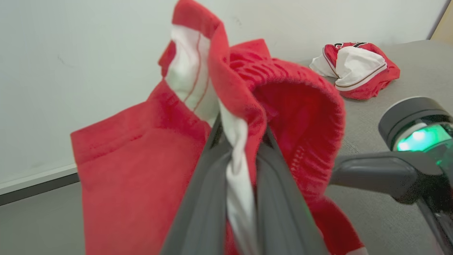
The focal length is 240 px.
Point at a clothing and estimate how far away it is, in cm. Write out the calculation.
Position in the image: (353, 62)
Edge pixels: (328, 44), (381, 89)
Apparent span = √((381 - 328)² + (89 - 44)²) = 70 px
Real span ≈ 16.1 cm
Depth = focal length · real span / apparent span = 240 · 16.1 / 70 = 55.2 cm
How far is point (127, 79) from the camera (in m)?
0.594
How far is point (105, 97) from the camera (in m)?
0.588
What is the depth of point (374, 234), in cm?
40.4
